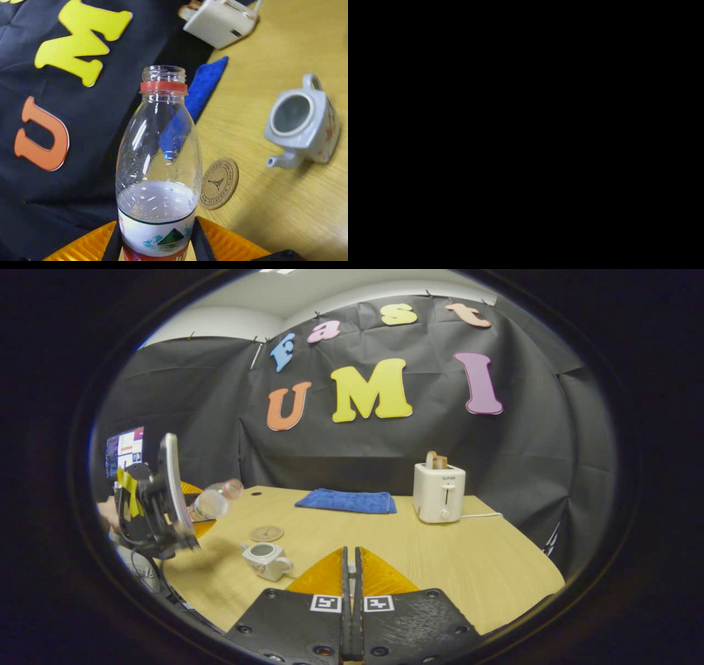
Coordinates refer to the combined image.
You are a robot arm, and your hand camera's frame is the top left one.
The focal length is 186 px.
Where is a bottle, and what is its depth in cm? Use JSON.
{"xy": [158, 176], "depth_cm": 10.1}
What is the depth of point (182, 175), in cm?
10.4
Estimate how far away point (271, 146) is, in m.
0.21
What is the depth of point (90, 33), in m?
0.53
